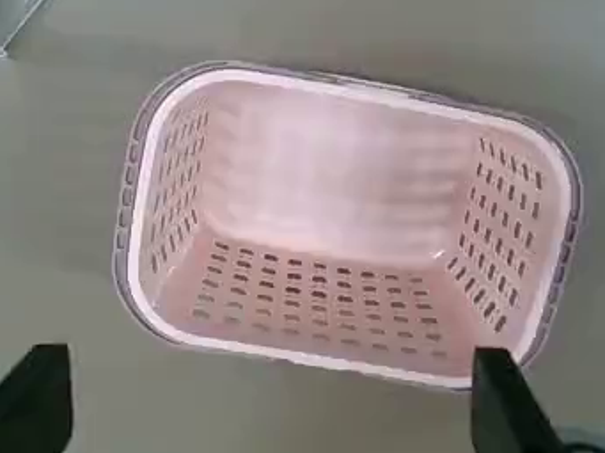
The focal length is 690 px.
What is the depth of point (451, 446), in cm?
68.0
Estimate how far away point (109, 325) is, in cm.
64.8
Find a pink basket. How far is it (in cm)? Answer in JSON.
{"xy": [322, 221], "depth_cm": 62.7}
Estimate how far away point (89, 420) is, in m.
0.665
